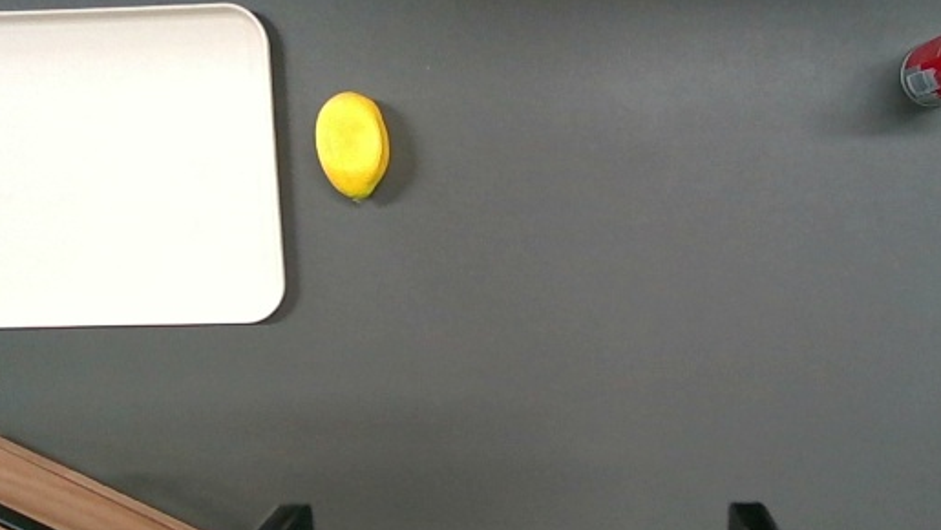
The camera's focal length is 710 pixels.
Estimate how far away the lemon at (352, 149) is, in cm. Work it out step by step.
Real size ≈ 8.4 cm
Edge pixels: (352, 92), (352, 198)
Apparent size = 198 − 92 = 106 px
Distance from the camera = focal length × real size ÷ apparent size = 710 × 8.4 ÷ 106 = 56.3 cm
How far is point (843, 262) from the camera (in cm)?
59.7
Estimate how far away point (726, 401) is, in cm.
61.3
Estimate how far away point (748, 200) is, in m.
0.594
